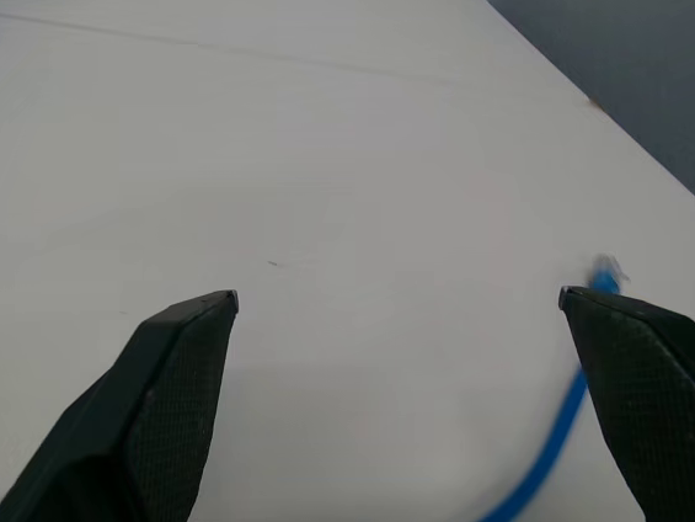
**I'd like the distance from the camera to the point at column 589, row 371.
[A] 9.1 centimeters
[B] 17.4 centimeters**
A

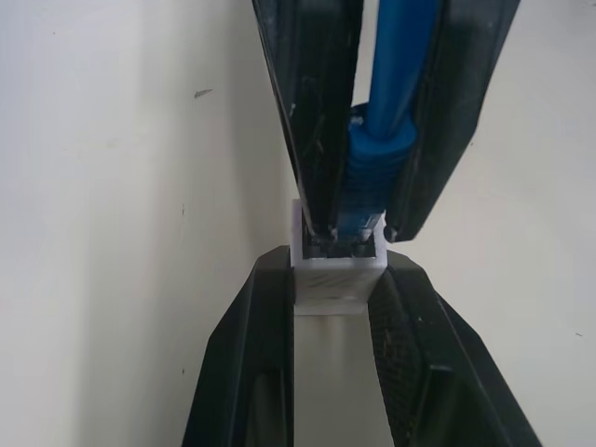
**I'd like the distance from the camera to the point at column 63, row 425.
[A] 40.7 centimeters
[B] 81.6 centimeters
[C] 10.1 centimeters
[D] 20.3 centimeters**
C

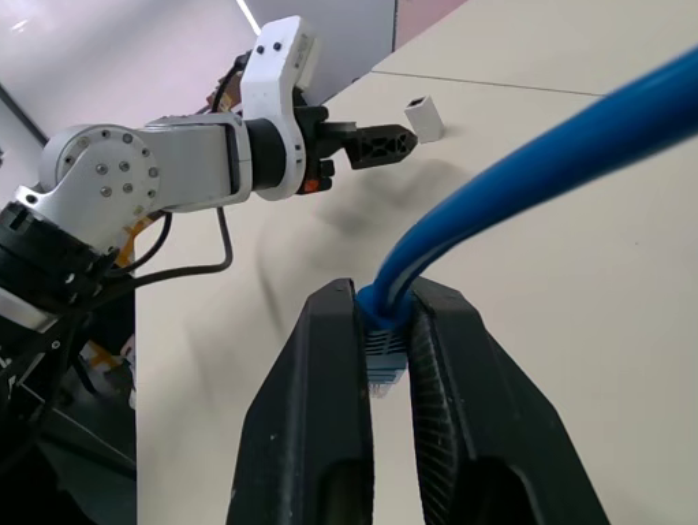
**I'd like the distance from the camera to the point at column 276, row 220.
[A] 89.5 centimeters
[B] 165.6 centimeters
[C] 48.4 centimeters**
C

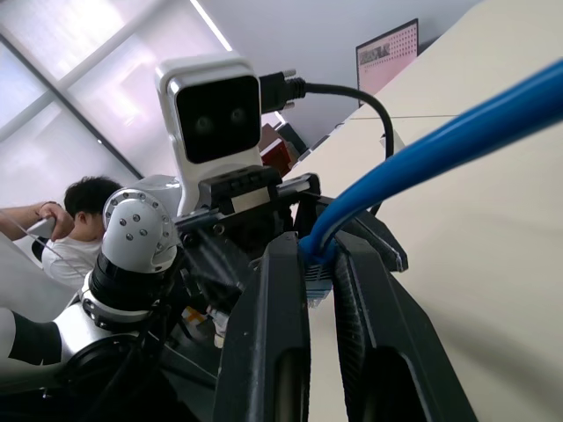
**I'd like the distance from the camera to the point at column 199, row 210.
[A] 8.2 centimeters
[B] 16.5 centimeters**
B

